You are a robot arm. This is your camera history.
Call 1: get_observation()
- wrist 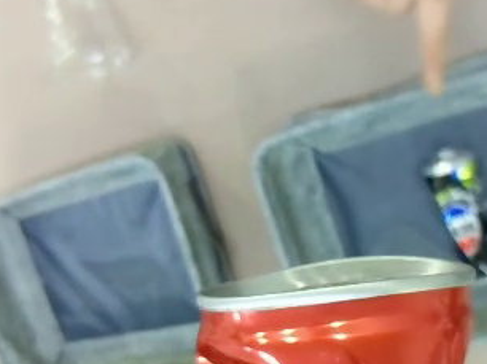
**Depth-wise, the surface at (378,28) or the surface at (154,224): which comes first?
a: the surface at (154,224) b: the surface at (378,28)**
b

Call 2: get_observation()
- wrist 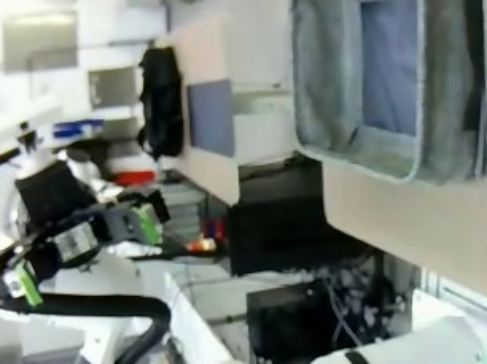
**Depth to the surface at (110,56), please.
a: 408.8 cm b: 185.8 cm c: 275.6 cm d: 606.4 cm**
d

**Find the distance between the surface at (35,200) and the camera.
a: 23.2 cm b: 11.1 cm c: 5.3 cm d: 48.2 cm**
d

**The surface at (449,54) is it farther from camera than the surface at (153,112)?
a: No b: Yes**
a

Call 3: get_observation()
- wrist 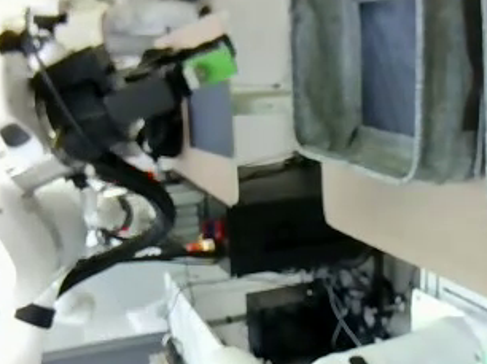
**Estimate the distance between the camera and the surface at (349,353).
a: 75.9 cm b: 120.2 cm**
a

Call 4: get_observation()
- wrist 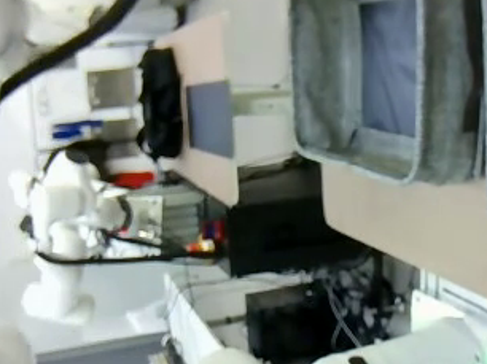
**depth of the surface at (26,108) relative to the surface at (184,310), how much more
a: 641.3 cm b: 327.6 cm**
b

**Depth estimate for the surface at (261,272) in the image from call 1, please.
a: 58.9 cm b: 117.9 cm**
a

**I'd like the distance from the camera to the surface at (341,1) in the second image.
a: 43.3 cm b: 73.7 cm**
b

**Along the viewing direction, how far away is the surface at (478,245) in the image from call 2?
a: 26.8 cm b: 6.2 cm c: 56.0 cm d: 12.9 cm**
c

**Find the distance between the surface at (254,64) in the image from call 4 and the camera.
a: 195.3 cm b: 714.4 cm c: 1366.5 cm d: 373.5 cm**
d

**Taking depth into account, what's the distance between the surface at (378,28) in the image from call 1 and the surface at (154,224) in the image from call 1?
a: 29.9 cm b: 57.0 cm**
a

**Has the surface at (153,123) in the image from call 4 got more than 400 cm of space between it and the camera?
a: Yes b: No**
b

